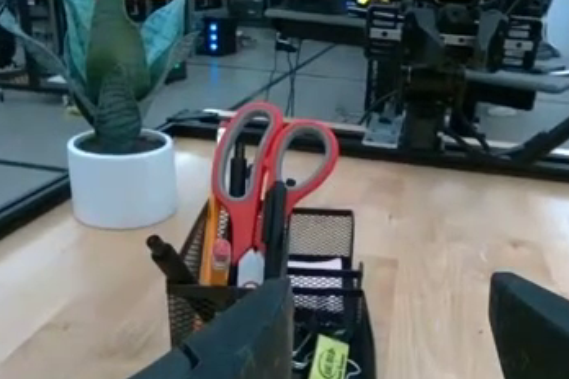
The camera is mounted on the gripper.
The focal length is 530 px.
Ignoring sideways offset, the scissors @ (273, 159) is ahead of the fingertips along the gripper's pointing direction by 20.2 centimeters.
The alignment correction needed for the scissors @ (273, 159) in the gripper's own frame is 4.9 centimeters left and 2.8 centimeters down.
